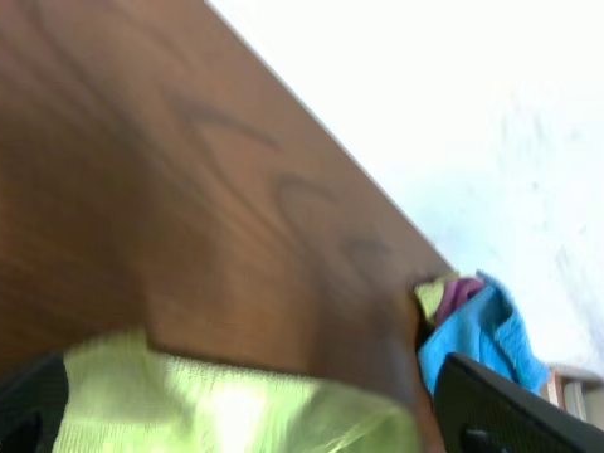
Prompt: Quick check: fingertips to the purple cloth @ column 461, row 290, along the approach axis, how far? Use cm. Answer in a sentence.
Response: Moving straight along its axis, the tool tip reaches the level of the purple cloth @ column 461, row 290 after 31.8 cm.

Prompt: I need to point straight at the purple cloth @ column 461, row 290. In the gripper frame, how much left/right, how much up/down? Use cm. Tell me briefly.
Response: Go 24.5 cm to the right and 19.8 cm down.

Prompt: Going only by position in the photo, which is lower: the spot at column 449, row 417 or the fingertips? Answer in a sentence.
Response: In the photo, the spot at column 449, row 417 appears lower than the fingertips.

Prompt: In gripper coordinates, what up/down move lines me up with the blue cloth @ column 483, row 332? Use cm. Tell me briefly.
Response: The gripper should go 21.4 cm down.

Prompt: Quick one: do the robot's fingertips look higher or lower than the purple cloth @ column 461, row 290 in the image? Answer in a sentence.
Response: In the image, the robot's fingertips appear lower than the purple cloth @ column 461, row 290.

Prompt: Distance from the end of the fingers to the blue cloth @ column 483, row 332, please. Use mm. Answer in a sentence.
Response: The gap between the jaw tips and the blue cloth @ column 483, row 332 is about 420 mm.

